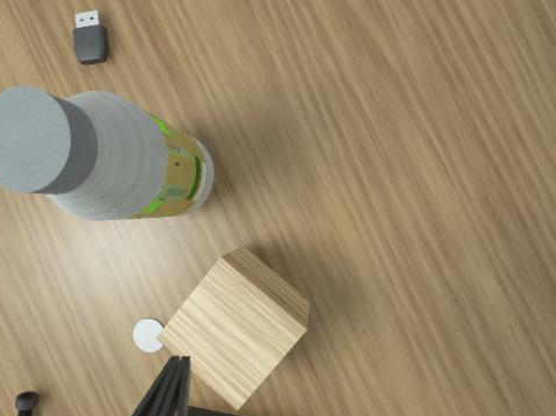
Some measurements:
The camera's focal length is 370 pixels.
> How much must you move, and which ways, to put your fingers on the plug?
7.4 cm left, 12.2 cm up and 12.5 cm forward.
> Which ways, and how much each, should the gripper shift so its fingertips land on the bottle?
2.6 cm left, 6.6 cm up and 1.0 cm forward.
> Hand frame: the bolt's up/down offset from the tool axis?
9.6 cm down.
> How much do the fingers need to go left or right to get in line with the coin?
4.2 cm left.
